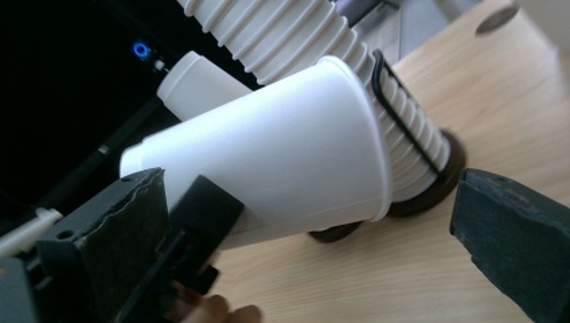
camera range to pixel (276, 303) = 34.7 cm.
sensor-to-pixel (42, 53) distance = 118.1 cm.
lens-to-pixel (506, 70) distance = 30.1 cm.
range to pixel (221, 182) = 12.2 cm.
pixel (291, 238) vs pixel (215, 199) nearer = Pixel (215, 199).
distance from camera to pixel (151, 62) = 145.2 cm.
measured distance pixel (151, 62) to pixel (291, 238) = 137.2 cm.
